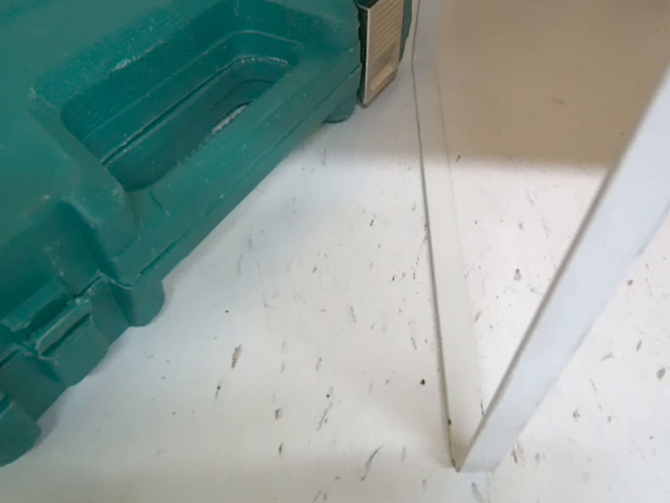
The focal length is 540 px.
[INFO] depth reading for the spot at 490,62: 283 millimeters.
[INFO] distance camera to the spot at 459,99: 262 millimeters.
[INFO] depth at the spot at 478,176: 230 millimeters.
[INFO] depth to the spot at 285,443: 159 millimeters.
